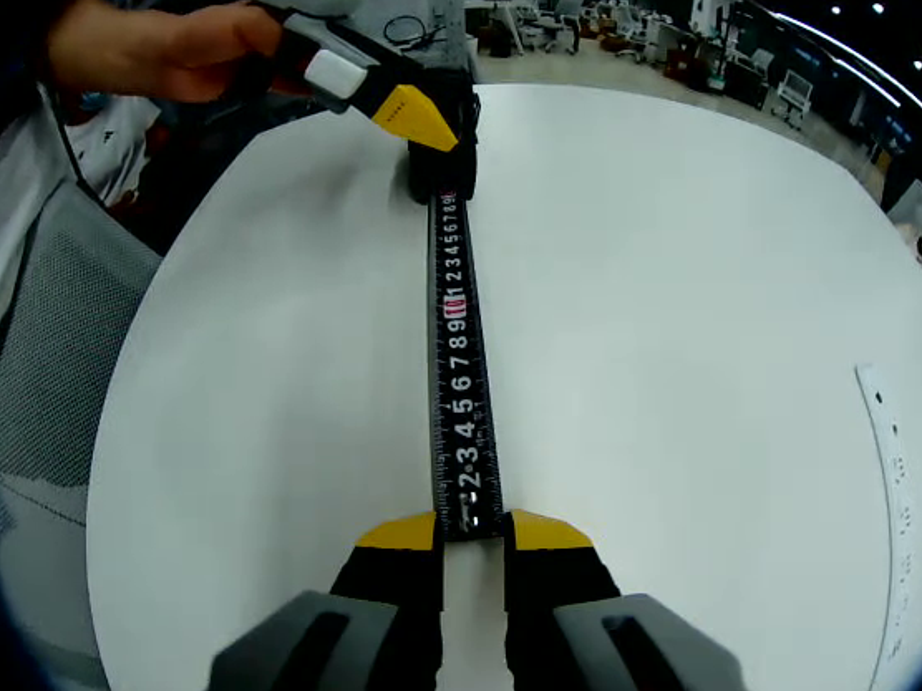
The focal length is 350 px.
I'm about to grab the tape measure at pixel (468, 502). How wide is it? The tape measure at pixel (468, 502): about 0.9 in.
